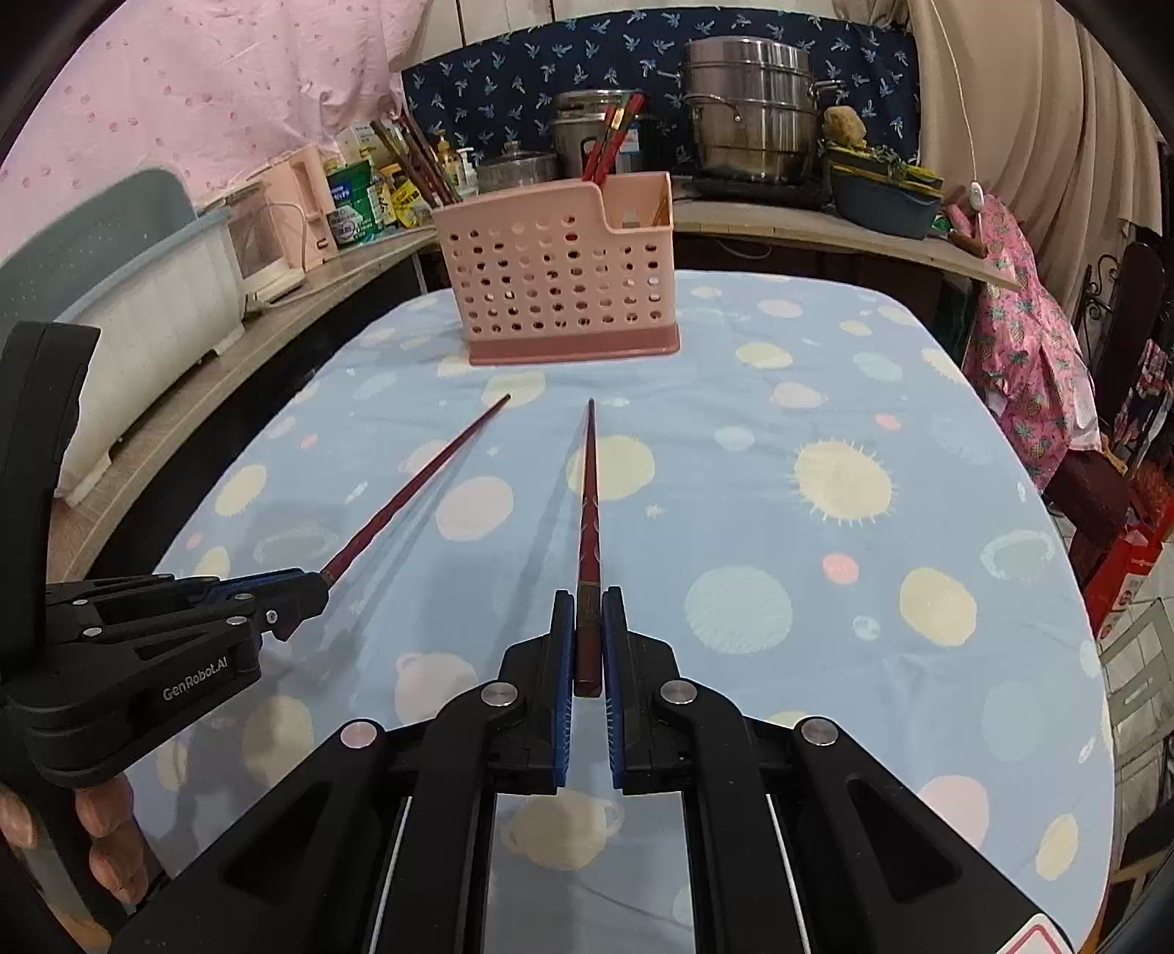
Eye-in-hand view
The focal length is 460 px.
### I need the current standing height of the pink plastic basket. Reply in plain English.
As it sits, the pink plastic basket is 13.8cm tall.

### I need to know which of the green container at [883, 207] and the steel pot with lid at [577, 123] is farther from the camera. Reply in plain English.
Given the green container at [883, 207] and the steel pot with lid at [577, 123], the farther one from the lens is the steel pot with lid.

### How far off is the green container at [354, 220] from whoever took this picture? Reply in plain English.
The green container at [354, 220] sits 75.5cm from the camera.

